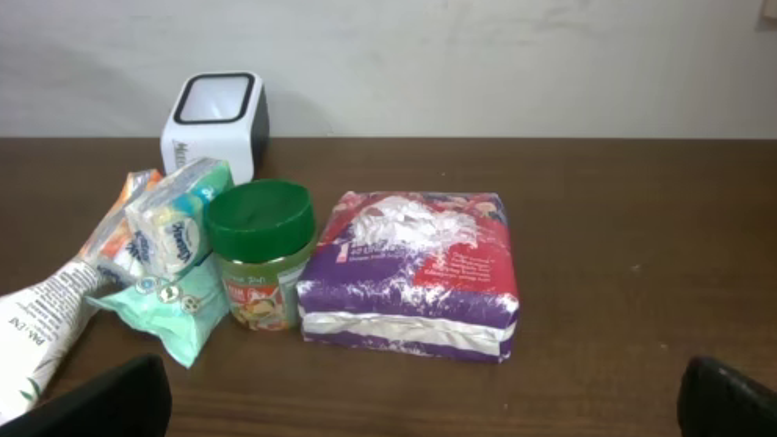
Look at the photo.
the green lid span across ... 6 centimetres
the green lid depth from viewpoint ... 31 centimetres
